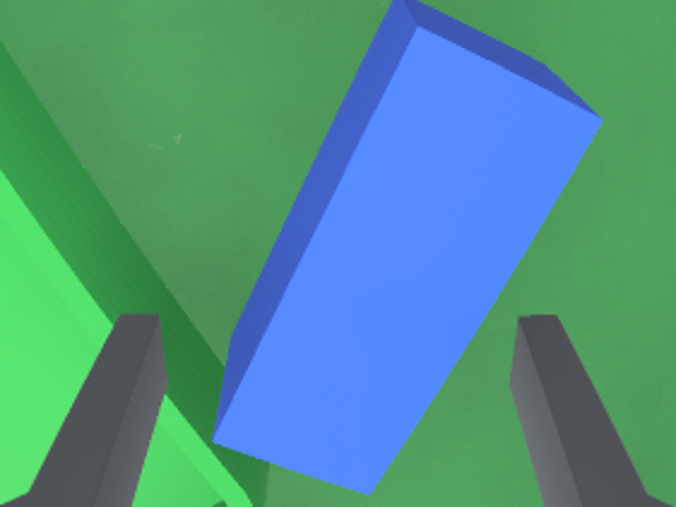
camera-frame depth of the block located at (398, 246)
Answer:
13.6 cm
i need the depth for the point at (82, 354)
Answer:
18.7 cm
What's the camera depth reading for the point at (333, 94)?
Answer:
16.3 cm
